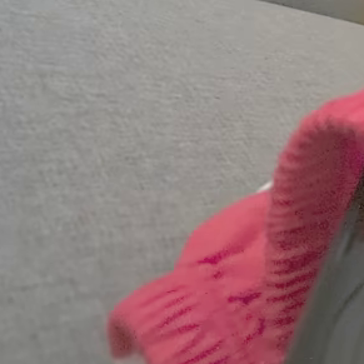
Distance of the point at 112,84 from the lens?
roughly 21.7 centimeters

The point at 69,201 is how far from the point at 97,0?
roughly 10.4 centimeters

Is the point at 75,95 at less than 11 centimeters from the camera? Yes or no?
no

